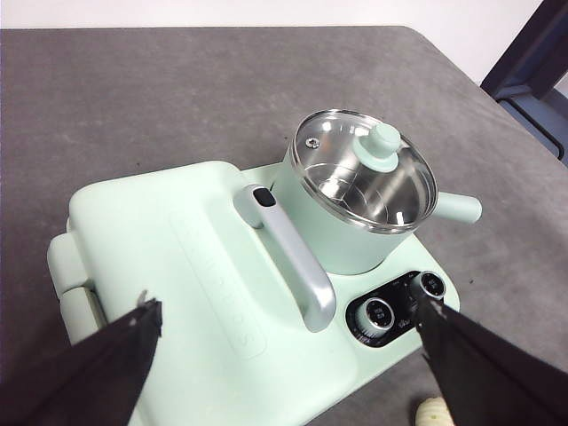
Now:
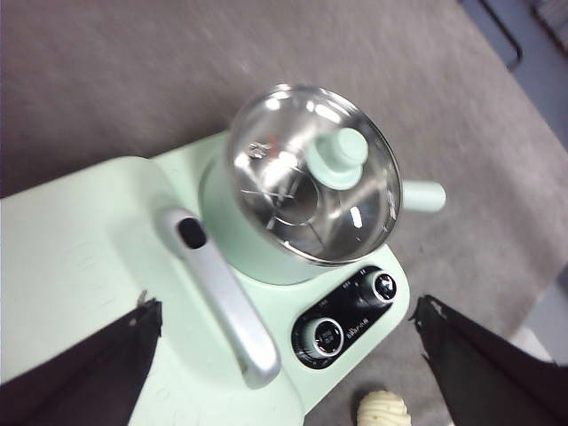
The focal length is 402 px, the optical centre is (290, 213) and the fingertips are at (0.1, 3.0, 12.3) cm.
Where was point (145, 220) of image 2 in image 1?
[227, 200]
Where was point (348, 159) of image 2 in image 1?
[386, 142]
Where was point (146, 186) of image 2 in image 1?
[229, 179]
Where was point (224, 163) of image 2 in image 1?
[288, 156]
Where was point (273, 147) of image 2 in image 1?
[327, 165]
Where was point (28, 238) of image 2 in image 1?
[144, 202]
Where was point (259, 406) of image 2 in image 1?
[319, 345]
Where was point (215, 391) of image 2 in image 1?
[280, 326]
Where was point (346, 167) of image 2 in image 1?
[385, 150]
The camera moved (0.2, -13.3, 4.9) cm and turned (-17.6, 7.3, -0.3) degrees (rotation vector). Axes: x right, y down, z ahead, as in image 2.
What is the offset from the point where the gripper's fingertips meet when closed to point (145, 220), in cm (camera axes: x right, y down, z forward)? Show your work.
Same point in image 1: (227, 200)
Lens distortion: small
Without the rotation = (227, 200) rotated by (17.6, -7.3, 0.3) degrees = (168, 68)
Parallax in y = 68 - 220 = -152 px
Pixels from centre = 68 - 213 = -145 px
Depth = (focal length · move down - pixels from centre · move ahead) / parallax = (402 · (-13.3) - (-145) · 4.9) / (-152) = (-5346.6 - (-710.5)) / (-152) = -4636.1 / (-152) = 30.5 cm
Right of the camera = (x - centre x) · depth / focal length = (145 - 290) · 30.5 / 402 = -11.0 cm
Down from the camera = (y - centre y) · depth / focal length = (220 - 213) · 30.5 / 402 = 0.5 cm
Offset = (right, down, depth) - fingertips = (-11.0, 0.5, 30.5) - (0.1, 3.0, 12.3) = (-11.1, -2.5, 18.2) cm
Would the fingertips close on that exact spot? no
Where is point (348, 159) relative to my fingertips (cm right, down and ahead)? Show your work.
Same point in image 1: (386, 142)
Lens distortion: small
Without the rotation = (386, 142) rotated by (17.6, -7.3, 0.3) degrees = (341, 7)
Parallax in y = 7 - 159 = -152 px
Pixels from centre = 7 - 213 = -206 px
Depth = (focal length · move down - pixels from centre · move ahead) / parallax = (402 · (-13.3) - (-206) · 4.9) / (-152) = (-5346.6 - (-1009.4)) / (-152) = -4337.2 / (-152) = 28.5 cm
Right of the camera = (x - centre x) · depth / focal length = (348 - 290) · 28.5 / 402 = 4.1 cm
Down from the camera = (y - centre y) · depth / focal length = (159 - 213) · 28.5 / 402 = -3.8 cm
Offset = (right, down, depth) - fingertips = (4.1, -3.8, 28.5) - (0.1, 3.0, 12.3) = (4.0, -6.8, 16.2) cm
Would the fingertips close on that exact spot? no
